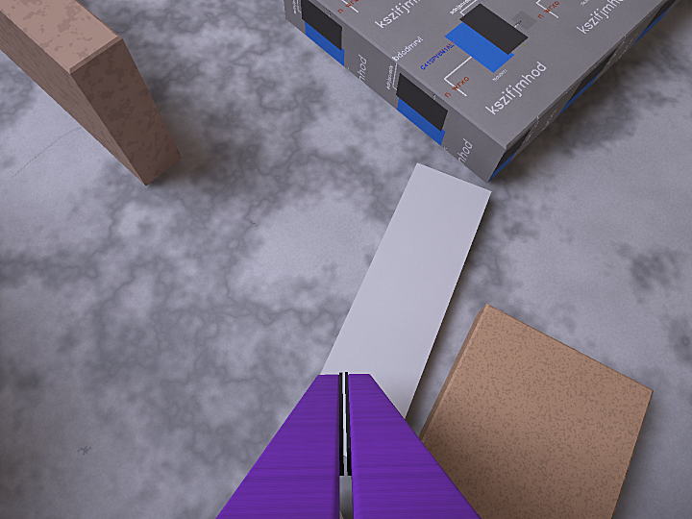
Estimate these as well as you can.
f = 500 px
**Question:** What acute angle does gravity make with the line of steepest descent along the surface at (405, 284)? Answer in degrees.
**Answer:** 90

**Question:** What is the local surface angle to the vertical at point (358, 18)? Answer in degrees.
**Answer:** 90

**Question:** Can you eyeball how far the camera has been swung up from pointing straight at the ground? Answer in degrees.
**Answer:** 22

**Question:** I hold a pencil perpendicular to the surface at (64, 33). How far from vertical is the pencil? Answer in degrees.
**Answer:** 0

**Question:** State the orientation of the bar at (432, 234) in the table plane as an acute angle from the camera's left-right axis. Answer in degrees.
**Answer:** 66

